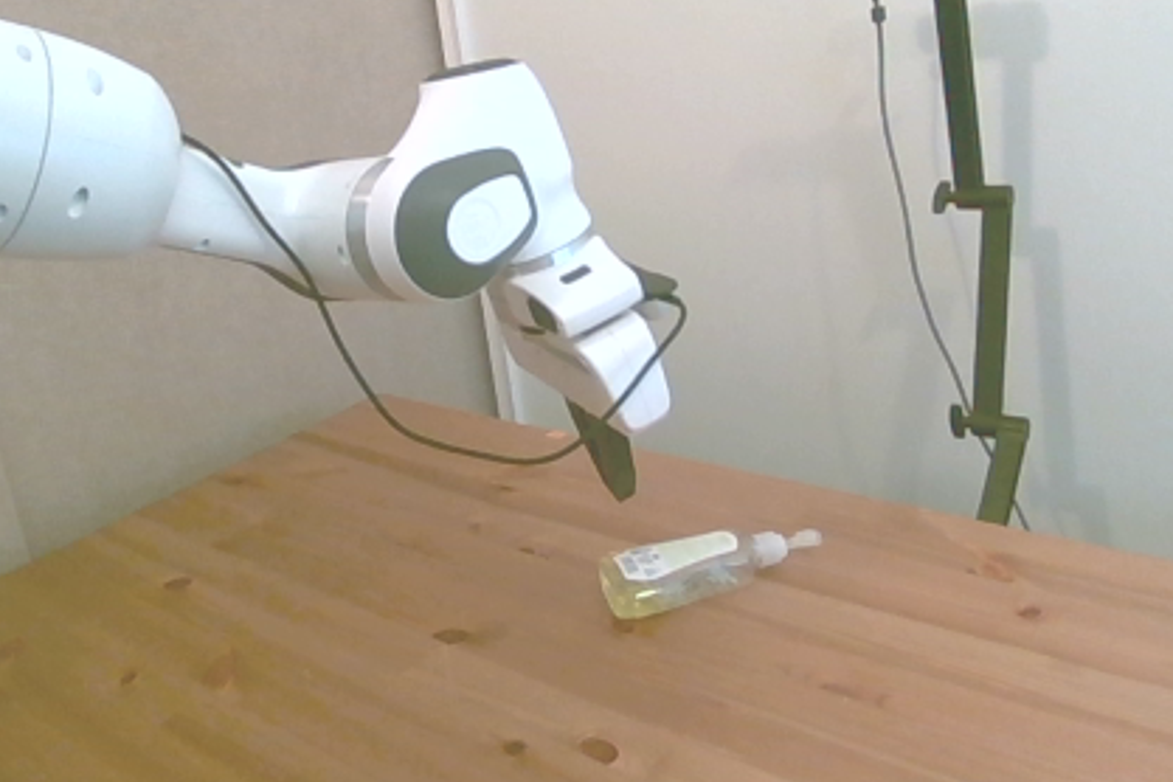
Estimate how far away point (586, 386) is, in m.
0.770
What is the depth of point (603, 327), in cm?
73.0
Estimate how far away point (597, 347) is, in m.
0.721
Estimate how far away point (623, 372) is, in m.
0.724
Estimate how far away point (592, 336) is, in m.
0.726
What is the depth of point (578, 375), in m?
0.776
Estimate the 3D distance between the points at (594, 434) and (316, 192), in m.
0.272
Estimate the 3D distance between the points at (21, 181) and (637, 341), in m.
0.385
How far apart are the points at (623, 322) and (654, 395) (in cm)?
5.2
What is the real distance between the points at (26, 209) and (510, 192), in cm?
28.5
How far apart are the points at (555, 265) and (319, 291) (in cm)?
15.9
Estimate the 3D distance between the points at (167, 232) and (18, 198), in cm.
15.9
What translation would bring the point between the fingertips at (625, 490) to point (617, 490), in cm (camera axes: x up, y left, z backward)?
0.3, 0.7, 1.4
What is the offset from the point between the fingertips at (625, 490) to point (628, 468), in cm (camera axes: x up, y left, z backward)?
2.0, -0.1, 1.6
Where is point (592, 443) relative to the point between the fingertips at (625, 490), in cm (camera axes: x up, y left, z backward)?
3.9, 2.7, 1.8
